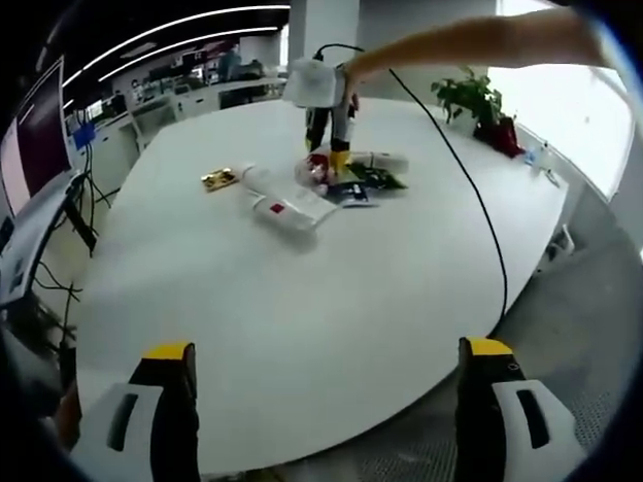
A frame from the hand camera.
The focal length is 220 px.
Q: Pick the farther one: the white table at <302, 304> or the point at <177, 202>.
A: point at <177, 202>
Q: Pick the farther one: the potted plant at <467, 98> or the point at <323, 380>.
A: potted plant at <467, 98>
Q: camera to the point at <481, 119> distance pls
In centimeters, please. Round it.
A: 68
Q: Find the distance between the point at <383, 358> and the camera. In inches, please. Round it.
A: 7
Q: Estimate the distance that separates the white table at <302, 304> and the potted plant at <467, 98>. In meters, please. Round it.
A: 1.03
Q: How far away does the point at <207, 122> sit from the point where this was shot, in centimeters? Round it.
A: 69
